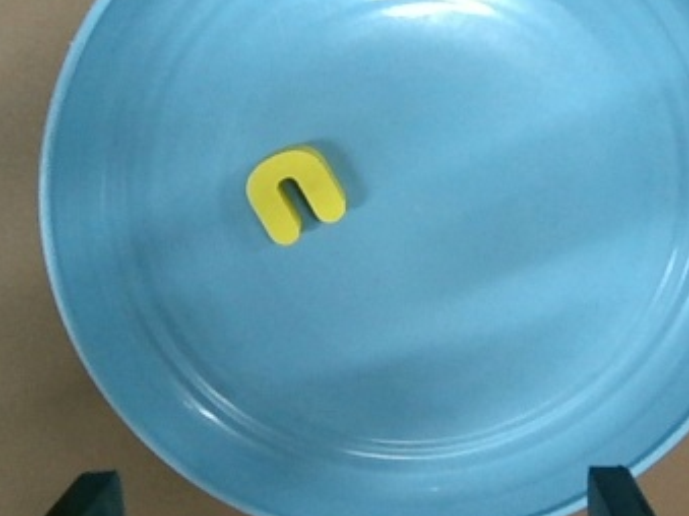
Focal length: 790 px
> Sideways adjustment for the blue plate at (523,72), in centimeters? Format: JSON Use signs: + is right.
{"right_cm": 4.3}
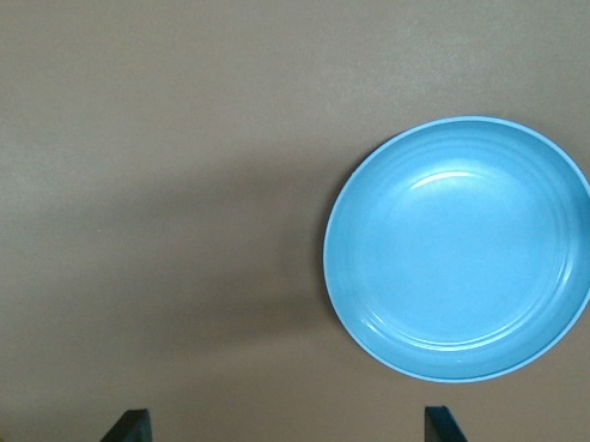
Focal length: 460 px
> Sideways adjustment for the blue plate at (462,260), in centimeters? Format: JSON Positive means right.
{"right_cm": 12.1}
